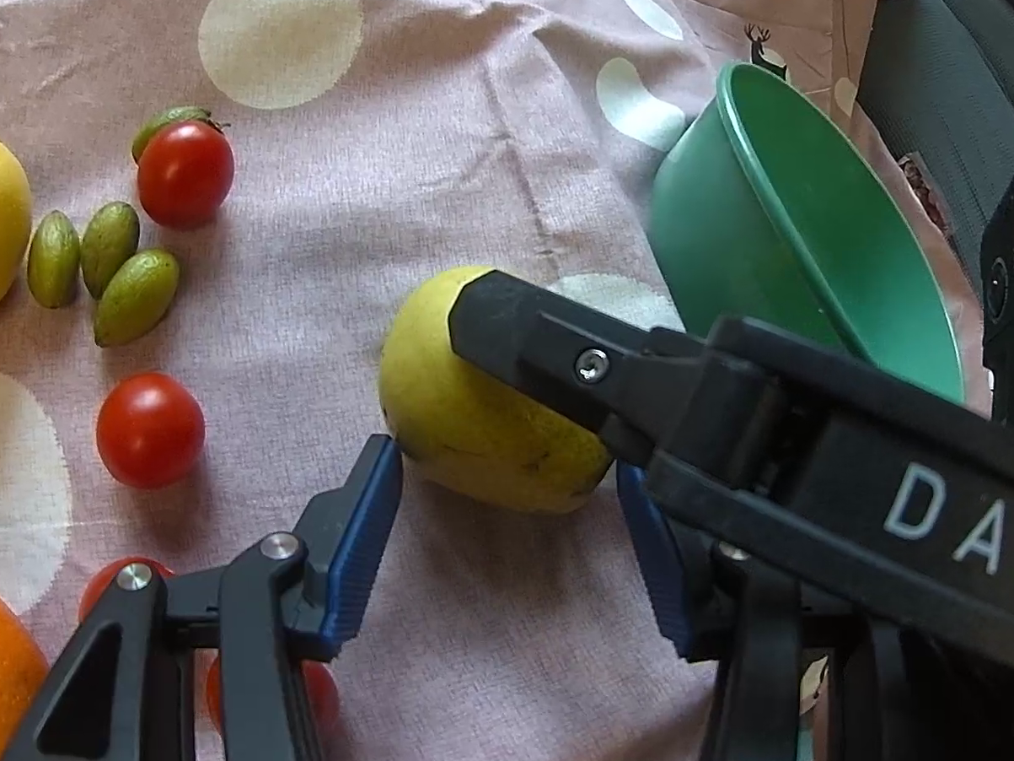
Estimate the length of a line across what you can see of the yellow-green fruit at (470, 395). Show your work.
Physical size ≈ 5.9 cm
Edges: (408, 298), (544, 512)
Size in the image = √((544 - 408)² + (512 - 298)²) = 254 px
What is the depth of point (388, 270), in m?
0.16
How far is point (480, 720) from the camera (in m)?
0.10
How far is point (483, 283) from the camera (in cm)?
10.0
